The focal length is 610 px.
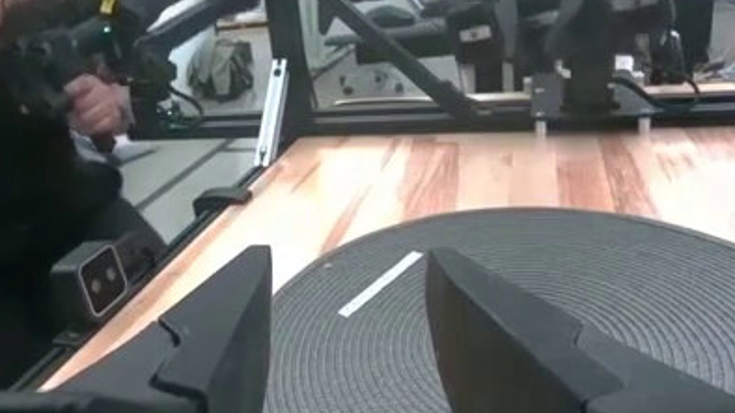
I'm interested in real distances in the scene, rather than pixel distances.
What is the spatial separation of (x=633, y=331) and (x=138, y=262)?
0.37 metres

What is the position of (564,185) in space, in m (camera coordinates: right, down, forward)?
(0.185, -0.021, 0.604)

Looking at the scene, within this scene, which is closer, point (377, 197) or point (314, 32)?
point (377, 197)

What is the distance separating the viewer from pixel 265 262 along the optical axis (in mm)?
98

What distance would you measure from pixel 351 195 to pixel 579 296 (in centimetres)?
26.9

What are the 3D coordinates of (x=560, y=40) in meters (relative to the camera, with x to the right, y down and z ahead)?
(0.160, -0.140, 0.521)

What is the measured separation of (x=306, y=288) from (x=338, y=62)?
19.96 inches

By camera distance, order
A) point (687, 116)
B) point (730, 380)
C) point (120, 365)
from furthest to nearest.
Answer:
point (687, 116) > point (730, 380) > point (120, 365)

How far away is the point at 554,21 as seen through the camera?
0.52 meters

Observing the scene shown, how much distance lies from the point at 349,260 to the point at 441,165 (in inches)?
9.02

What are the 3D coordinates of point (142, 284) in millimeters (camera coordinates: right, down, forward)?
(-192, 67, 504)

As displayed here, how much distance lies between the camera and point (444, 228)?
0.54 m

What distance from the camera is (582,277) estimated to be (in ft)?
1.48

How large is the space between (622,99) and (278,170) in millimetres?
412

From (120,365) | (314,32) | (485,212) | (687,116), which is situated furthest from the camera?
(314,32)

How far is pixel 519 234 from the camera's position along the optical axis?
0.52 meters

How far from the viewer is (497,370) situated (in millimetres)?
81

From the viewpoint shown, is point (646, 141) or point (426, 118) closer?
point (646, 141)

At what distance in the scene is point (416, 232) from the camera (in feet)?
1.76

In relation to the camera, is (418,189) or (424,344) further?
(418,189)

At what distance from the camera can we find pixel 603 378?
0.218ft

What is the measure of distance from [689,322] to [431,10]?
3.409 feet

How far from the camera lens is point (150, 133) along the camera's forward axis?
0.90 metres
